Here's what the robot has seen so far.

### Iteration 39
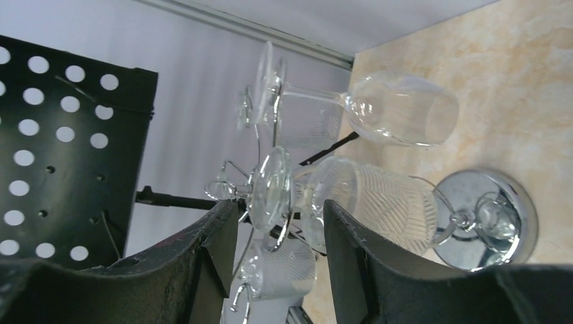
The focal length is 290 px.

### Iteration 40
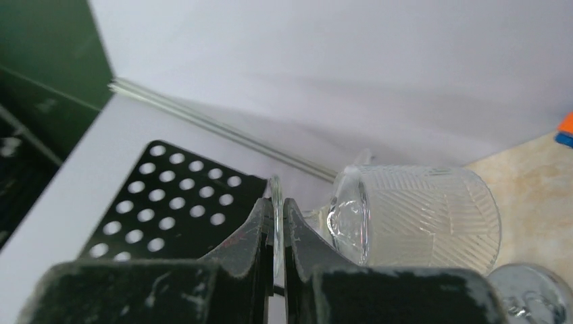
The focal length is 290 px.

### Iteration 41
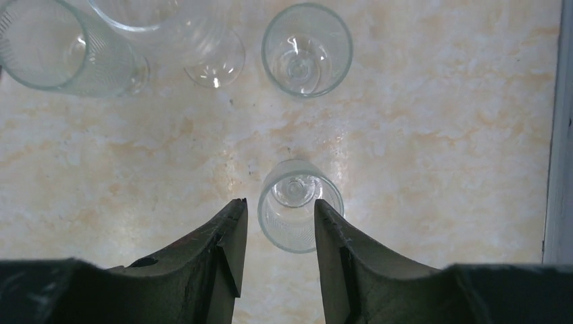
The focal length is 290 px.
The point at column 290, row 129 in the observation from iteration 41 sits thirty-three centimetres from the camera.
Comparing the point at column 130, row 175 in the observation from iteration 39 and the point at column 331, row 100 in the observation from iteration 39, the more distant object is the point at column 130, row 175 in the observation from iteration 39.
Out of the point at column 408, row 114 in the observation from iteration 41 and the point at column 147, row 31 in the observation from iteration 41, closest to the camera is the point at column 147, row 31 in the observation from iteration 41.
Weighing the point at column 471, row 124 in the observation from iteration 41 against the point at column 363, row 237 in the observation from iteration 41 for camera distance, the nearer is the point at column 363, row 237 in the observation from iteration 41.
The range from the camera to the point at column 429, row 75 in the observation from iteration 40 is fifty-three centimetres.
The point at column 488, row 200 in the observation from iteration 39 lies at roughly thirty-eight centimetres from the camera.
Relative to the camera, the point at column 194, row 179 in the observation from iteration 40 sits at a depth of sixty centimetres.
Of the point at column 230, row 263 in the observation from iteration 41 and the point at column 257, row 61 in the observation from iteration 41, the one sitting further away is the point at column 257, row 61 in the observation from iteration 41.
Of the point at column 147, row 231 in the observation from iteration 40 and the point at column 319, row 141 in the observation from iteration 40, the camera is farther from the point at column 319, row 141 in the observation from iteration 40.
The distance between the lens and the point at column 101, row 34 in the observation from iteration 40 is seventy-two centimetres.
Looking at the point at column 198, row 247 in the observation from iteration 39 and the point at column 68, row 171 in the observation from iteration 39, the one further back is the point at column 68, row 171 in the observation from iteration 39.
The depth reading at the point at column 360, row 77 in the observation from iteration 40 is fifty-eight centimetres.
